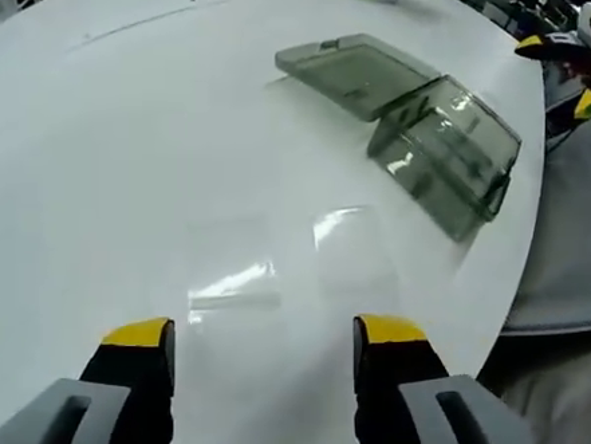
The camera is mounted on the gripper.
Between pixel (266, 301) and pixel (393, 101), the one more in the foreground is pixel (266, 301).
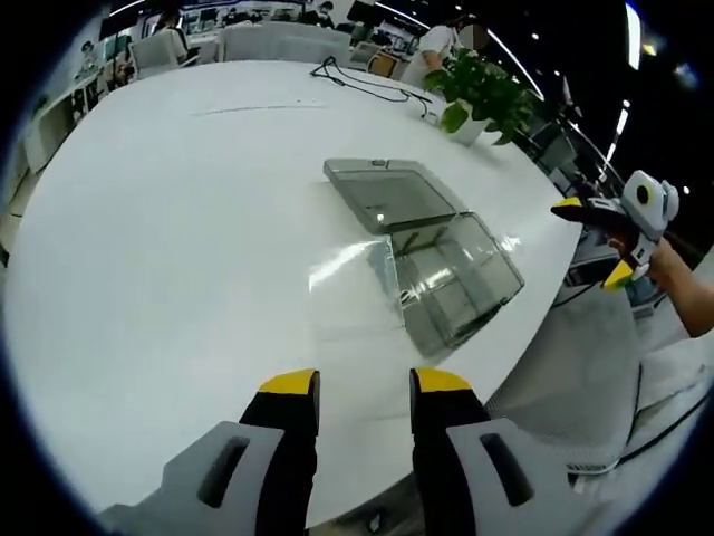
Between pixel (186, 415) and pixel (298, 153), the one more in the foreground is pixel (186, 415).
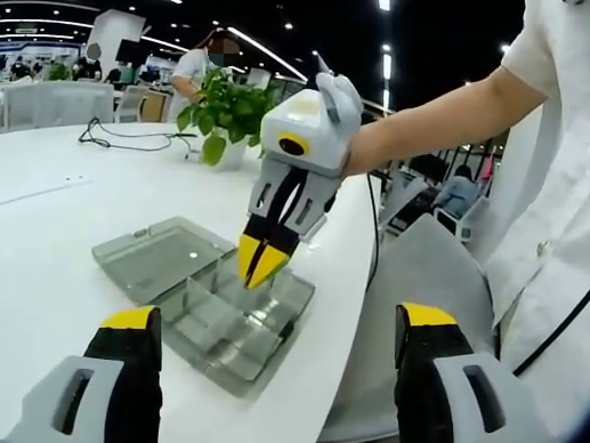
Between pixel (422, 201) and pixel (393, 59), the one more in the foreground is pixel (422, 201).
